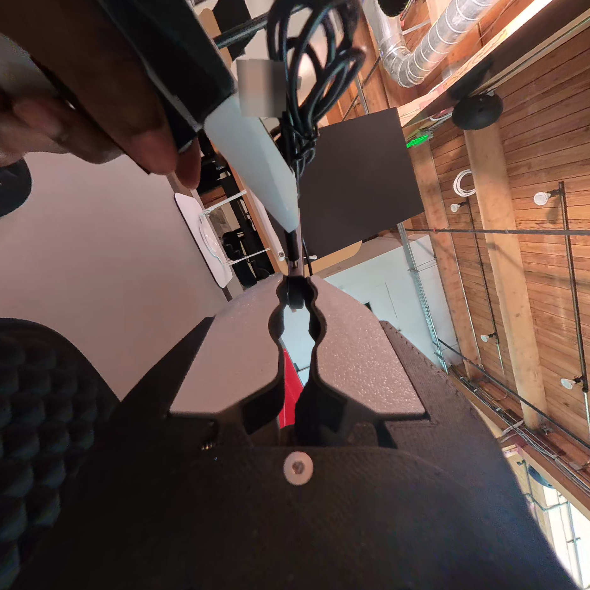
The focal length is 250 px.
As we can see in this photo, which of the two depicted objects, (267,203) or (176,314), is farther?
(176,314)

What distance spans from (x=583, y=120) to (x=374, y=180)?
274.9 cm

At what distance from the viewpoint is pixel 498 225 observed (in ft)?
9.779

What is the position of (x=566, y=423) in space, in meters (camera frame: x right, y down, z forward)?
(3.704, 1.745, 3.450)

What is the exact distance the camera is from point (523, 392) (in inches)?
142.41

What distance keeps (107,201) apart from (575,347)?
4.344 m

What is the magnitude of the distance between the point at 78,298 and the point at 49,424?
11.2 centimetres

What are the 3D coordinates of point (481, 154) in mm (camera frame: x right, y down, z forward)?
(2067, -1557, 2789)

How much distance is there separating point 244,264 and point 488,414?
4955 millimetres

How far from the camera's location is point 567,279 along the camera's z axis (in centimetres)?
266.3

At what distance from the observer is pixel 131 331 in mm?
267

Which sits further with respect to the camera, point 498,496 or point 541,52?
point 541,52

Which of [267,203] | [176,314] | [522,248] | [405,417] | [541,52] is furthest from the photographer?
[522,248]

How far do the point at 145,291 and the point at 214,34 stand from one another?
6.603 feet

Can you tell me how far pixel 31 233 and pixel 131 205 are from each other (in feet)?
0.582

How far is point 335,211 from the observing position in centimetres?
63.8

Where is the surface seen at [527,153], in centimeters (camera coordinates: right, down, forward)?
(234.8, -143.2, 253.7)

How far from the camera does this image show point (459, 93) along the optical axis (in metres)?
2.095

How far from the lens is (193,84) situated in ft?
0.219

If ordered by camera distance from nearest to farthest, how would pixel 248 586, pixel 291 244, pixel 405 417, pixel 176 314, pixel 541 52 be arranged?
pixel 248 586 → pixel 405 417 → pixel 291 244 → pixel 176 314 → pixel 541 52

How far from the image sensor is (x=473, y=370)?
4.956 m

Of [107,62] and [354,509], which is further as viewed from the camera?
[107,62]

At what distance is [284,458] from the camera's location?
0.052 meters
